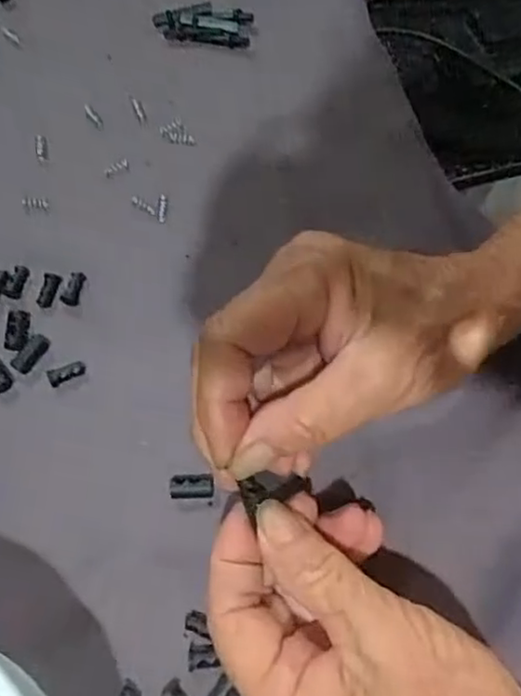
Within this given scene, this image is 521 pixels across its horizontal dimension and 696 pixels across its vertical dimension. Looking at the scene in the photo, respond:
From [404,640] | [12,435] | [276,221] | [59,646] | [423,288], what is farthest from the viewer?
[276,221]

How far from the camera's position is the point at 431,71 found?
0.578 meters

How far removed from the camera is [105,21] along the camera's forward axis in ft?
1.277

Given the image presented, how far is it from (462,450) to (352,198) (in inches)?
5.77

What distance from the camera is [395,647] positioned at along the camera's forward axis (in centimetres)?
20.2

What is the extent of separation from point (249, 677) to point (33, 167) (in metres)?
0.275

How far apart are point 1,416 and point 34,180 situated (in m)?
0.129

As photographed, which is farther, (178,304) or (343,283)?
(178,304)

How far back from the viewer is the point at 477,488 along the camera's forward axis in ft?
0.949

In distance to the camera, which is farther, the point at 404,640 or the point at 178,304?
the point at 178,304

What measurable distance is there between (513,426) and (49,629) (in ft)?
0.683

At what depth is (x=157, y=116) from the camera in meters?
0.368

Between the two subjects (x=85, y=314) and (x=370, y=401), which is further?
(x=85, y=314)

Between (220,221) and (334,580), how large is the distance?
0.197 m

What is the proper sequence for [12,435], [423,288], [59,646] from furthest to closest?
1. [12,435]
2. [59,646]
3. [423,288]

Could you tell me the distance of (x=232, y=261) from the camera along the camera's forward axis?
0.340 meters

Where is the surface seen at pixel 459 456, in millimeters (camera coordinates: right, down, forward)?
(88, 48, 297)

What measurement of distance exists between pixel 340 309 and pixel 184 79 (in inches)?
8.76

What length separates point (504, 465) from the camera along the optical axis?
0.284m

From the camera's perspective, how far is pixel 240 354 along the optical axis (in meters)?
0.215

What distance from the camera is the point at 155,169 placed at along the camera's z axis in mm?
355

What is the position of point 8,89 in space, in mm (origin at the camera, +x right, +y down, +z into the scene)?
(-142, -146, 378)

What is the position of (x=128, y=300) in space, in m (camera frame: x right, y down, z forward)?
(-0.065, -0.024, 0.331)
